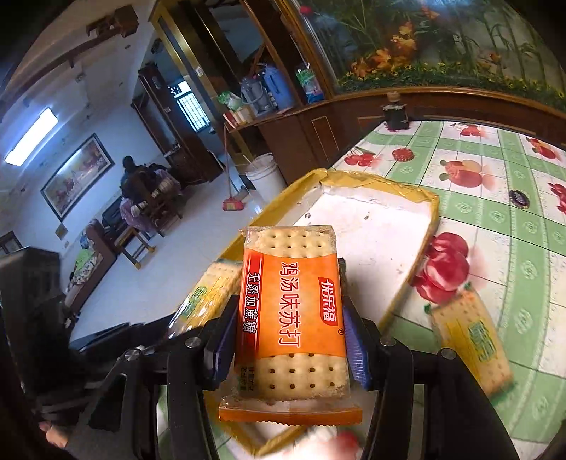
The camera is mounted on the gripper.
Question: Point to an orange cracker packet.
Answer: (294, 312)

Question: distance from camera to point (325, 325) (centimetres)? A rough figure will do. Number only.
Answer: 10

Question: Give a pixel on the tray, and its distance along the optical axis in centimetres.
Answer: (375, 226), 24cm

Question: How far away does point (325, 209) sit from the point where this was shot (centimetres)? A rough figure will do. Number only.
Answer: 30

